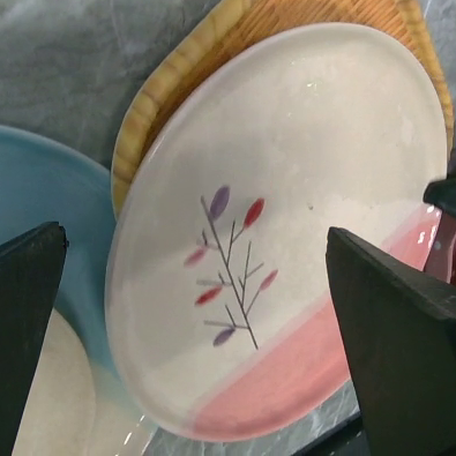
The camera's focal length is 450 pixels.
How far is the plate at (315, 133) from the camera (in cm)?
20.8
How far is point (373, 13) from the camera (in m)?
0.239
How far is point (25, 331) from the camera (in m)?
0.119
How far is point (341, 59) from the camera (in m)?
0.209
